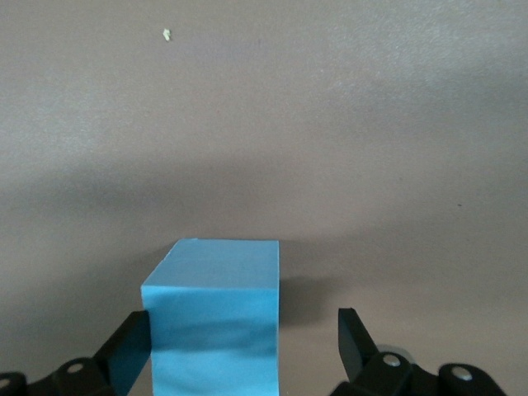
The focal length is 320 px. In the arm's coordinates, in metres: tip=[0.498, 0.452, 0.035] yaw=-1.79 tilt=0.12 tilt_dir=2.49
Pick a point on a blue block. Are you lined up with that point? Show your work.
Blue block: pixel (211, 293)
Spot straight below the gripper: (245, 315)
Error right in the picture ≈ -0.012 m
Error up in the picture ≈ 0.025 m
Picture right, in the arm's axes = (cos(yaw), sin(yaw)) = (cos(-1.79), sin(-1.79)) = (-0.217, -0.976)
Picture up, in the arm's axes = (-sin(yaw), cos(yaw)) = (0.976, -0.217)
Move = error right × picture right + error up × picture up = -0.012 × (-0.217, -0.976) + 0.025 × (0.976, -0.217) = (0.027, 0.006) m
Goal = tip + move = (0.498, 0.452) + (0.027, 0.006) = (0.525, 0.458) m
Distance to move = √(0.027² + 0.006²) = 0.028 m
Lined up (within 0.02 m)? 0.028 ≥ 0.02, so no
